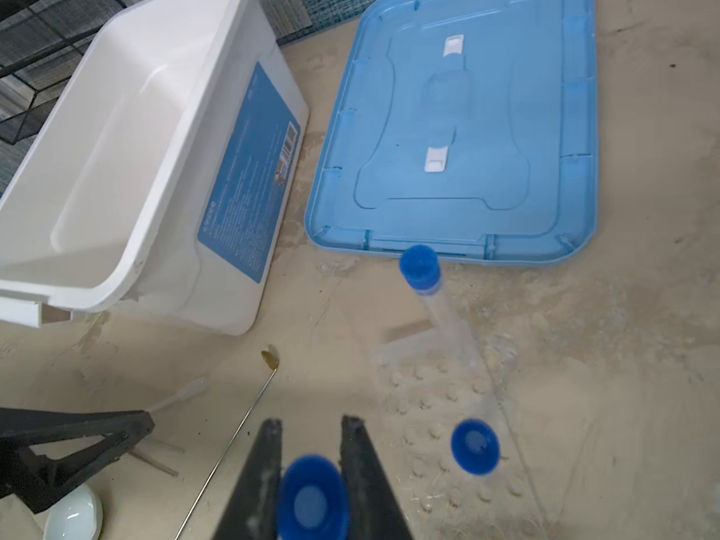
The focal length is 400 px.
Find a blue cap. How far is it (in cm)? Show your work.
Position in the image: (475, 444)
Opposite edges: (451, 446), (499, 446)
Size in pixels = 499 − 451 = 48 px
Real size ≈ 1.6 cm
Distance = focal length × real size / size in pixels = 400 × 1.6 / 48 = 13.3 cm
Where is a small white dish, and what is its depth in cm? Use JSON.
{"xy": [74, 517], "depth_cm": 37.5}
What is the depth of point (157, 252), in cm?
27.3
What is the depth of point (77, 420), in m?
0.200
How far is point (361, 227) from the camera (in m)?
0.381
